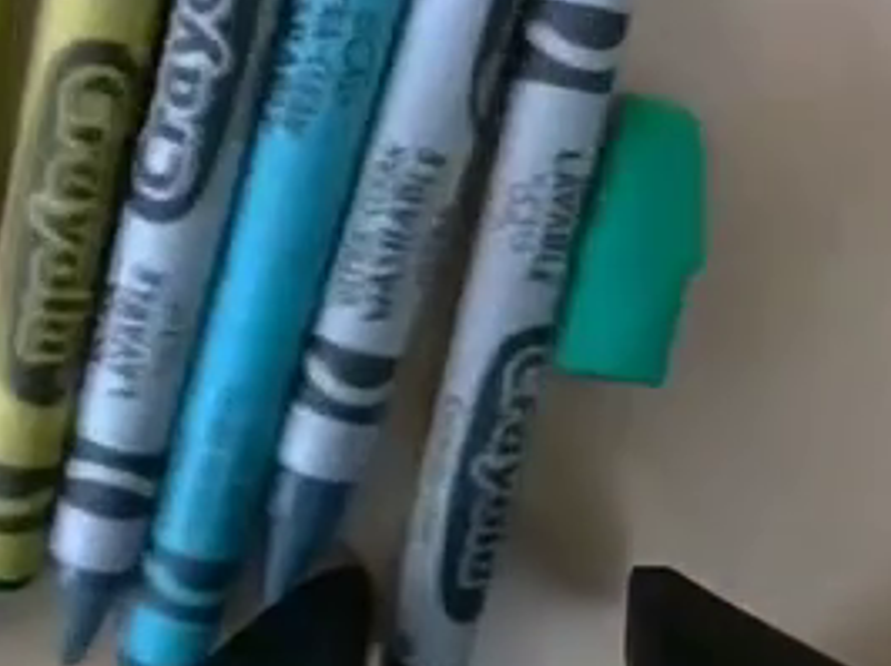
Tell me the actual length of the short green stub.
2.5 centimetres
